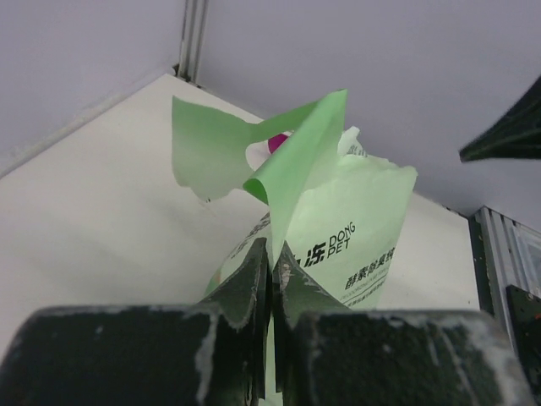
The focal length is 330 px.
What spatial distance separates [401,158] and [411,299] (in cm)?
34.1

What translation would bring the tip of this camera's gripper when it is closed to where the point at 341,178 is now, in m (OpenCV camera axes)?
(0.040, -0.033, 0.040)

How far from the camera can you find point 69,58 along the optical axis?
1.455 feet

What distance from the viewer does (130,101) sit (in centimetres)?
59.3

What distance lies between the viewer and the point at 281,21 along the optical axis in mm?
629

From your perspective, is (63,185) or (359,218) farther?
(63,185)

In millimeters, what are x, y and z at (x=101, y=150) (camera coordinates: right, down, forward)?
(-265, -79, 499)

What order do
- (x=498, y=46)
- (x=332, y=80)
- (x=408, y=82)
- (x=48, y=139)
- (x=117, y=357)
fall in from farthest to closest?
1. (x=332, y=80)
2. (x=408, y=82)
3. (x=498, y=46)
4. (x=48, y=139)
5. (x=117, y=357)

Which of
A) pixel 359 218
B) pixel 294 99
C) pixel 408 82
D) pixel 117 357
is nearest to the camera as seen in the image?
pixel 117 357

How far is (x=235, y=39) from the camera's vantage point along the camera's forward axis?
26.67 inches

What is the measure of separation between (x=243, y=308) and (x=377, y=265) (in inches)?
6.44

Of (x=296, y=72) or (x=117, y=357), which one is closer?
(x=117, y=357)

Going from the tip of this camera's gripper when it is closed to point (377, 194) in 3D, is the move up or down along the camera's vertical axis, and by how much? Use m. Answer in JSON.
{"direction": "up", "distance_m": 0.024}

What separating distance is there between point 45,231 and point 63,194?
0.061 meters

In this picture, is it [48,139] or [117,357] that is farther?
[48,139]

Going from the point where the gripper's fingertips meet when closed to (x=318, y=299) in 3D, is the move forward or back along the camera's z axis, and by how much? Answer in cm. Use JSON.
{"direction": "back", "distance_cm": 6.9}

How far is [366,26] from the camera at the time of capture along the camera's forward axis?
0.590m

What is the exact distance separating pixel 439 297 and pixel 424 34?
445 millimetres

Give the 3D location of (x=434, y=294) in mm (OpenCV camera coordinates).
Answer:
(250, 146, 518)

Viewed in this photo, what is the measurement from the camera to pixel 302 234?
16.6 centimetres

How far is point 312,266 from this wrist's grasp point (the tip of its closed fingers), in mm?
36

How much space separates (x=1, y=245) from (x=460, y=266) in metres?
0.675

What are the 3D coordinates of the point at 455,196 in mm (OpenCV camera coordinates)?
(408, -13, 744)

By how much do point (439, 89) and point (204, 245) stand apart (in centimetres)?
51.5

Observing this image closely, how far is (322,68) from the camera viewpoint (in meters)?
0.659

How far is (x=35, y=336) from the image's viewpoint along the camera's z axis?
32 millimetres

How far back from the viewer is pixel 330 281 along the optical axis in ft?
0.618
